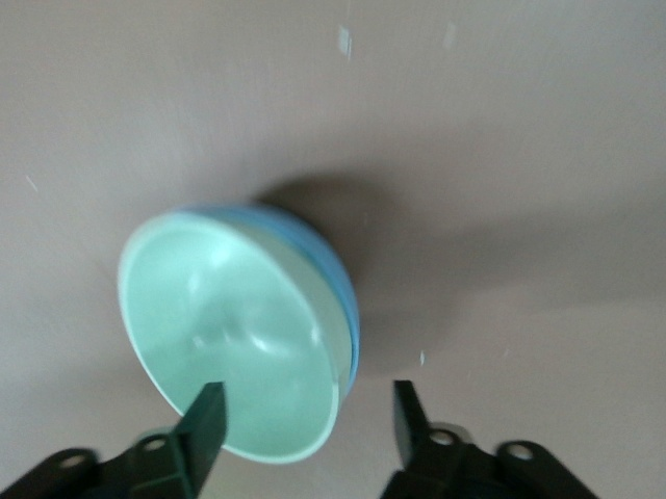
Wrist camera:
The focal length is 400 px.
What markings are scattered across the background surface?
Small pale flecks
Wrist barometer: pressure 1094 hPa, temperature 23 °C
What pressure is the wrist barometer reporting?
The wrist barometer reports a pressure of 1094 hPa.
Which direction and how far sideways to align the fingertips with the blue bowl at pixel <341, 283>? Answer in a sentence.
To line the gripper up with the blue bowl at pixel <341, 283>, it needs to move 0.6 inches to the right.
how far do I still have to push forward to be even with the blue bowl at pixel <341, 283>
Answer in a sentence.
In the pointing direction, the distance still to close between the jaws and the blue bowl at pixel <341, 283> is 1.7 inches.
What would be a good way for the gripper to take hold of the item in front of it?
Gently pinch it by the rim
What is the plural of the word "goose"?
The plural of "goose" is "geese".
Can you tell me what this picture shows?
A pale green bowl or cup is nested in a blue one on a grey surface, with two black gripper fingers at the bottom edge.
